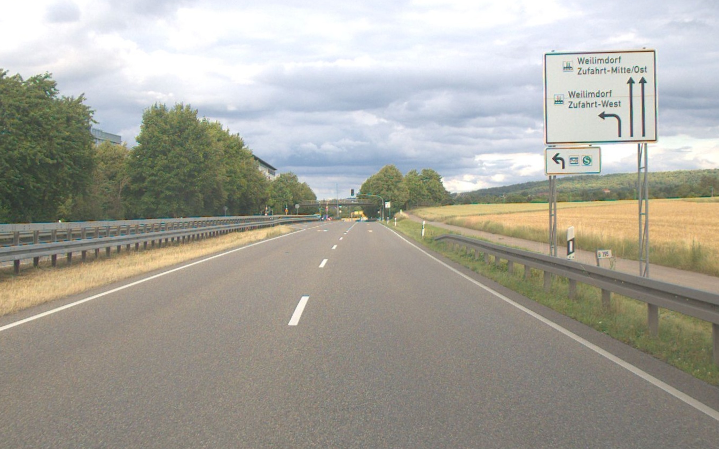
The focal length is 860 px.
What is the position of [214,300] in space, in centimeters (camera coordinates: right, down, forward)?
(-242, 121, 1437)

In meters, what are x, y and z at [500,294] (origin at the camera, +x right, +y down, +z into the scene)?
(2.57, 1.22, 15.86)

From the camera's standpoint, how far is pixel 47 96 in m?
53.9

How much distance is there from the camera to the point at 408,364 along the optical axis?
8554 millimetres

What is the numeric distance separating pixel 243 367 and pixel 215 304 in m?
5.49

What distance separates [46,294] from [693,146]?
1373cm

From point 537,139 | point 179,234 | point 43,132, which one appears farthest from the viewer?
point 43,132

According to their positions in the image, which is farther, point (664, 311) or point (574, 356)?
point (664, 311)

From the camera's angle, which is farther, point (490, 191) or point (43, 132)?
point (43, 132)

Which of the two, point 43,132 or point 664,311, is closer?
point 664,311

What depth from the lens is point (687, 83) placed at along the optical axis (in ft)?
62.2

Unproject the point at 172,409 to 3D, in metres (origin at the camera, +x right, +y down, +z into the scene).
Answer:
(-1.43, 1.34, 6.57)

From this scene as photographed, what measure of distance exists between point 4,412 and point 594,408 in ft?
14.7

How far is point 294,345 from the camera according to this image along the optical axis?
9786 mm

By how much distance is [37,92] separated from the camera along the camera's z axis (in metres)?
52.1

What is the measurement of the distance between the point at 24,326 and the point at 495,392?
21.4ft

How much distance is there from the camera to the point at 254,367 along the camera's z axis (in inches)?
331

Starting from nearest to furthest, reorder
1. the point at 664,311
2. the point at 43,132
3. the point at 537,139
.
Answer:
the point at 664,311
the point at 537,139
the point at 43,132

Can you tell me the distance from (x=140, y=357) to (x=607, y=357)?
4850mm

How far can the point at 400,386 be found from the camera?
7.56 meters

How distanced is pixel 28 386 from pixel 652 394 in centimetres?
524

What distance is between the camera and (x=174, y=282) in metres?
17.5

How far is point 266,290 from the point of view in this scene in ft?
53.2
